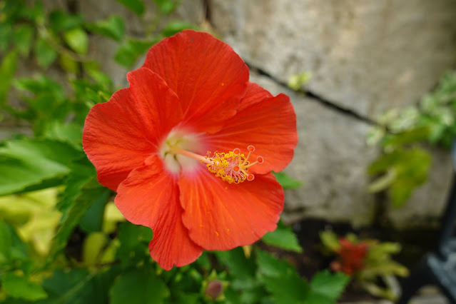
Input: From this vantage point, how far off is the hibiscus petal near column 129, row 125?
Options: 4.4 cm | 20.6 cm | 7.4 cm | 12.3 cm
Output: 20.6 cm
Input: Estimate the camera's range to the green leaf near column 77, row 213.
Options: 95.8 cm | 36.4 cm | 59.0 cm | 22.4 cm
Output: 22.4 cm
